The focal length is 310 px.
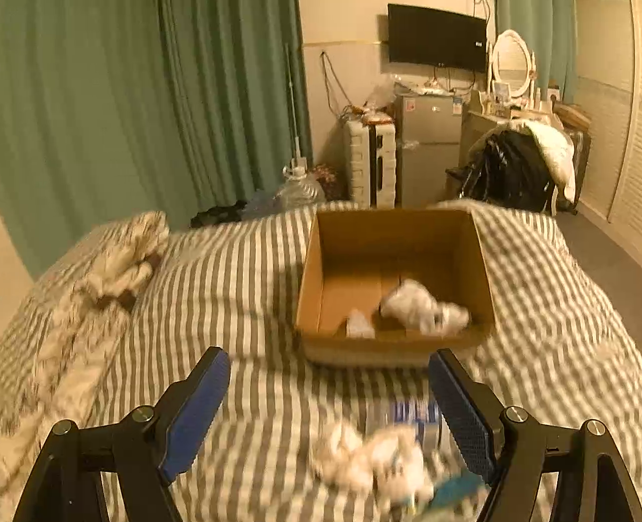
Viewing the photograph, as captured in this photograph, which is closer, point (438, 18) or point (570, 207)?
point (438, 18)

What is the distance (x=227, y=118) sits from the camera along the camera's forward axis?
76.47 inches

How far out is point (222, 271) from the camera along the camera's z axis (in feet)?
1.472

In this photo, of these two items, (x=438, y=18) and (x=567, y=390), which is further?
(x=438, y=18)

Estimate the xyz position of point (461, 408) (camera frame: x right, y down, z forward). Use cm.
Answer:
(4.4, 4.6, 8.2)

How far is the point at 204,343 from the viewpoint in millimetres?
377

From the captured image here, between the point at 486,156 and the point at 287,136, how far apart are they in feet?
4.623

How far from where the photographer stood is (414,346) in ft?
1.012

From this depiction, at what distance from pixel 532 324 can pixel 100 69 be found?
1.704 m

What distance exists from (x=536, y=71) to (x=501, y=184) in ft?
4.961

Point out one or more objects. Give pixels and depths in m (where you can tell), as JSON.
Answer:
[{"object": "water jug", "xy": [298, 190]}, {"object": "white sock", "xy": [421, 311], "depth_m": 0.354}, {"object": "open cardboard box", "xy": [484, 278], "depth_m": 0.328}, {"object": "white tube", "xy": [359, 323], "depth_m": 0.378}]

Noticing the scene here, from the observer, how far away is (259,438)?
262 millimetres

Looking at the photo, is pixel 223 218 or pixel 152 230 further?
pixel 223 218

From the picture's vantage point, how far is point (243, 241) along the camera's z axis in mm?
508

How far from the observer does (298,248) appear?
507 millimetres

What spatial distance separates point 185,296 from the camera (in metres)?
0.420

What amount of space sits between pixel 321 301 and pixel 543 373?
0.319m

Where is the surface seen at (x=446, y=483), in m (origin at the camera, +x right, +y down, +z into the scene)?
(0.124, 0.222, 0.230)
